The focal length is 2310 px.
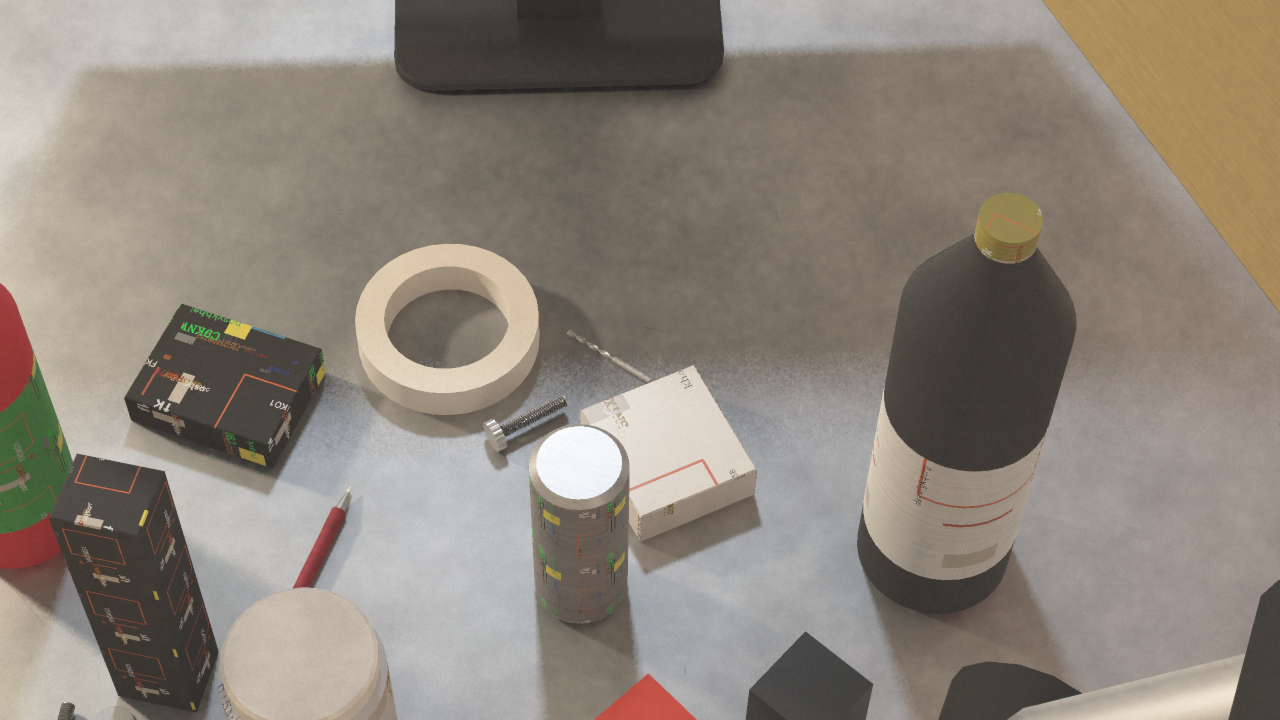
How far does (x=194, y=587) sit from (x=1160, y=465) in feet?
1.866

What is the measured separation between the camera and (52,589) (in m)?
1.317

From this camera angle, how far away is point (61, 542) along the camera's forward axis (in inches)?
44.76

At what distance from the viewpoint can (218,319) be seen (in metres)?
1.392

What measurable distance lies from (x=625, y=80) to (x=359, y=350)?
272 millimetres

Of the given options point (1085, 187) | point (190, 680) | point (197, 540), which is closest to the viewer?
point (190, 680)

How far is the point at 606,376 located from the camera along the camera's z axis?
140.4cm

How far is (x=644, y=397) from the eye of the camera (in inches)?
53.59

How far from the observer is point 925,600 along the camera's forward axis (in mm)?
1304

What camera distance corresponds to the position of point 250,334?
1386 millimetres

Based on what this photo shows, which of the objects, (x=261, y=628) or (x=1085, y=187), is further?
(x=1085, y=187)

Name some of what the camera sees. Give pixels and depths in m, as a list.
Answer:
- bolt (520, 422): 1.369 m
- box (226, 385): 1.365 m

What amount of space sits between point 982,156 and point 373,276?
40.5 cm

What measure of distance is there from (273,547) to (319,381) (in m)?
0.115

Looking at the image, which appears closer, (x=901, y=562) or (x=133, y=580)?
(x=133, y=580)

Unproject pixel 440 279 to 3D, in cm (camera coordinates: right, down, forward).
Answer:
(-12.3, -5.0, 143.0)

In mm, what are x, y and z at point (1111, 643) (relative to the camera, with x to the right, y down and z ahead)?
(267, 160, 1306)

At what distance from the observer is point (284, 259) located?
4.759ft
